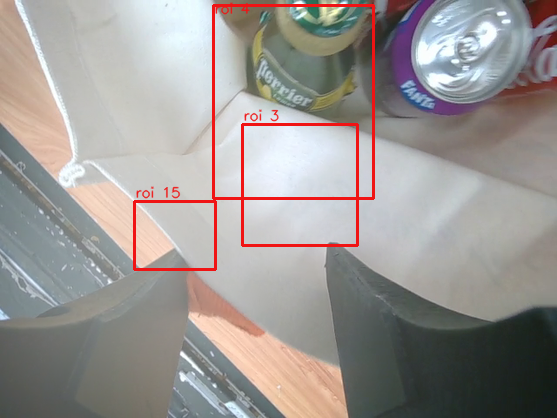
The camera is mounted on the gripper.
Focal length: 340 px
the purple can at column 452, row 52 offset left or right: Right 93 millimetres.
